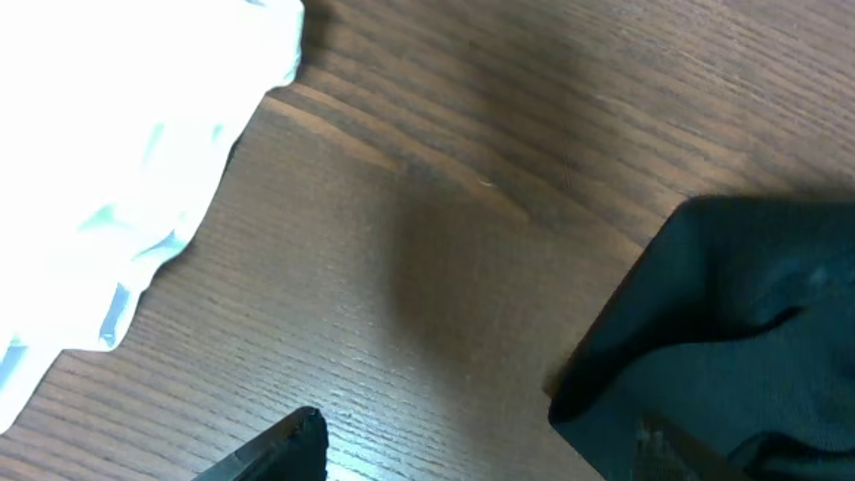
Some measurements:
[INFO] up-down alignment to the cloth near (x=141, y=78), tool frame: up 2 in
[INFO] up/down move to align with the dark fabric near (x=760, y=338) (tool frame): down 2 in
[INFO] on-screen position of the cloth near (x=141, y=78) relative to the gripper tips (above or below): above
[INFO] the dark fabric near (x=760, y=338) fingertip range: 7 in
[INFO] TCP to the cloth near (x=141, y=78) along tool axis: 5 in
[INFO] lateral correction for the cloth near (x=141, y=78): left
